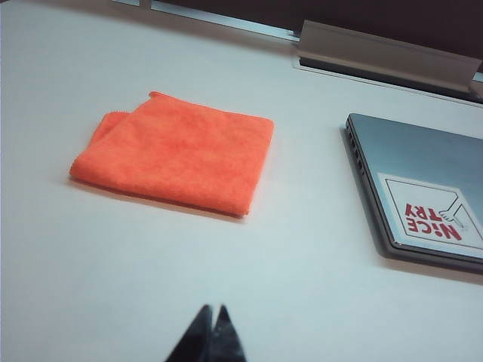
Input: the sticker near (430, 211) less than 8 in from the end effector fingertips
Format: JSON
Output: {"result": false}
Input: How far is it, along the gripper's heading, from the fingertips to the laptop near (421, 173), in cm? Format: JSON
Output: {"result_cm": 26.7}
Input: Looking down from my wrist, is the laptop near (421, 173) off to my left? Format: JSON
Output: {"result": false}
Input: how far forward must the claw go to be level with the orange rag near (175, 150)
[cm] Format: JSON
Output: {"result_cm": 24.0}
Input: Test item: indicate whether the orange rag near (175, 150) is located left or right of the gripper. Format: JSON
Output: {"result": "left"}
